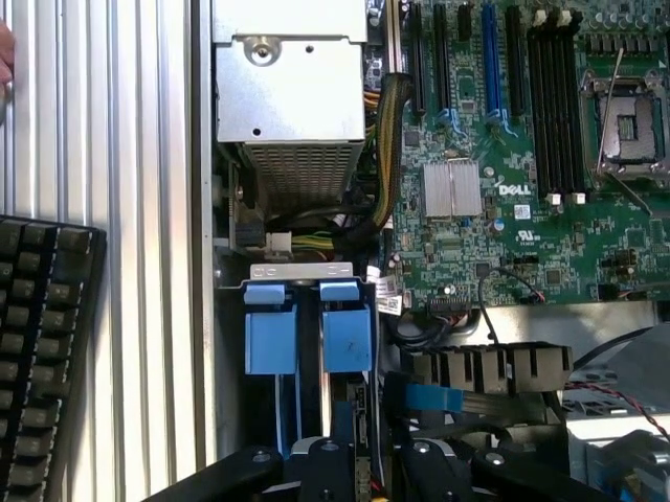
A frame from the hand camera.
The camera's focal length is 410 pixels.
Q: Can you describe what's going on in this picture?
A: An opened Dell computer lies on its side, showing a green circuit board, a metal power supply, bundled cables and blue plastic parts. To its left, a dark keyboard rests on a ridged, silvery surface. Black gripper parts reach in from the bottom edge, and a bit of someone's hand shows at the upper left.
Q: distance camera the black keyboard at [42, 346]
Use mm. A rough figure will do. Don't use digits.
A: Two hundred eighty-one millimetres
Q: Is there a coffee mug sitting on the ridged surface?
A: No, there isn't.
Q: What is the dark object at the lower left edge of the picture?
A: A keyboard
